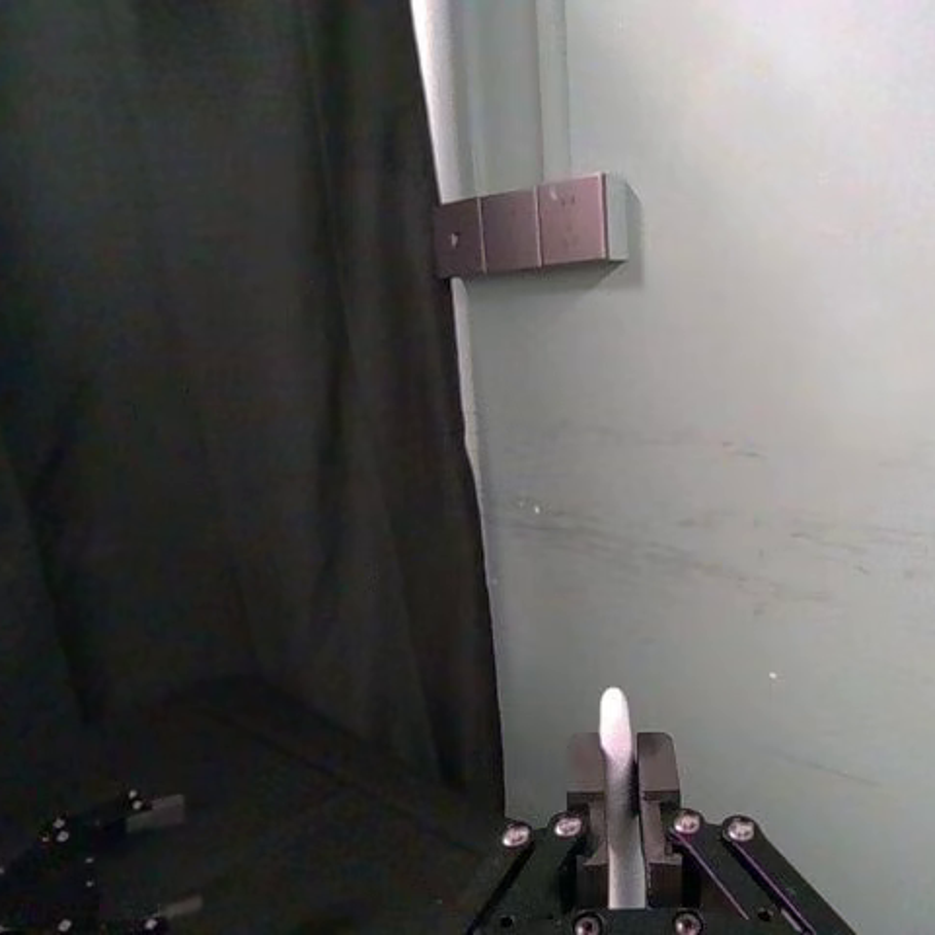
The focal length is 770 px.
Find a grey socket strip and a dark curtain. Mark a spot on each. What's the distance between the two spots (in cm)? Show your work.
Grey socket strip: pixel (530, 223), depth ≈ 84.6 cm
Dark curtain: pixel (199, 388), depth ≈ 87.1 cm
Gap in the image plane ≈ 42.0 cm
Depth gap = 87.1 − 84.6 = 2.5 cm
Total distance = √(gap in the image plane² + depth gap²) = √(42.0² + 2.5²) = 42.1 cm
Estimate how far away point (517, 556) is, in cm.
102.3
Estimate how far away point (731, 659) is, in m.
0.840
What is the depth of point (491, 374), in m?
0.986
